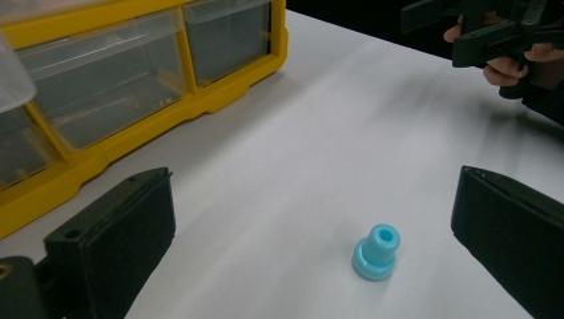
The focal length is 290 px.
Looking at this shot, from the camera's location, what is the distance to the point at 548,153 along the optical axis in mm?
281

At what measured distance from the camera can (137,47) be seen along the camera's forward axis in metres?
0.22

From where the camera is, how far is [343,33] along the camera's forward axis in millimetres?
468

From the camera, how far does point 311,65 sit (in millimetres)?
387

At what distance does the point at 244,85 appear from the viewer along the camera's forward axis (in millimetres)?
320

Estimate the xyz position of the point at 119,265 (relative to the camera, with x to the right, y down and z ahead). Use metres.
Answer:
(-0.036, 0.023, 0.063)

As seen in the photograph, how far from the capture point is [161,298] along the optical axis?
0.17 m

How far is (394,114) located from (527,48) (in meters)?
0.12

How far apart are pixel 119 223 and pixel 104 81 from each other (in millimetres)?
191

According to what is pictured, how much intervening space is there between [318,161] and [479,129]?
7.28 inches

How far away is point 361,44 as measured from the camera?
441mm

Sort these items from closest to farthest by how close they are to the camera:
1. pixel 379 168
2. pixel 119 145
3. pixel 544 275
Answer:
pixel 544 275, pixel 119 145, pixel 379 168

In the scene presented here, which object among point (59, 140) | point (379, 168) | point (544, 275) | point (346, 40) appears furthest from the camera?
point (346, 40)

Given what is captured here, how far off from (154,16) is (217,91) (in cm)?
9.3

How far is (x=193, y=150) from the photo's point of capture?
0.26 meters

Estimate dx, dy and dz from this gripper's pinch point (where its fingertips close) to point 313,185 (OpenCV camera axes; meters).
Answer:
(0.016, 0.014, 0.127)

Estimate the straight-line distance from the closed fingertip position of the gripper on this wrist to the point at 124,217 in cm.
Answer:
6.7

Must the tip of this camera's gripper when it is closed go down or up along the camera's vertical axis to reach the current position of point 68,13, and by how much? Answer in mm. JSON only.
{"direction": "up", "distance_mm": 93}

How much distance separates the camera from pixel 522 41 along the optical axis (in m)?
0.20

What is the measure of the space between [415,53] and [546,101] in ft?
0.60

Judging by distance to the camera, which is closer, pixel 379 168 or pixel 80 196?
pixel 80 196

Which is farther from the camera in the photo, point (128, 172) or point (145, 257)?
point (128, 172)

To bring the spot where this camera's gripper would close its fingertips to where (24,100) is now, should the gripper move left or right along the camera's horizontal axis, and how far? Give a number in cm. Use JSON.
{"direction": "left", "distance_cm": 10.7}

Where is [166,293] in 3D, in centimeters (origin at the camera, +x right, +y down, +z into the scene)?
(-7.0, 8.1, 17.5)

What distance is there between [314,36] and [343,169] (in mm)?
285

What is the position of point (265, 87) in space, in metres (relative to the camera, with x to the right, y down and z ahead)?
(-0.020, -0.086, 0.343)

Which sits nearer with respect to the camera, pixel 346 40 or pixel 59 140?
pixel 59 140
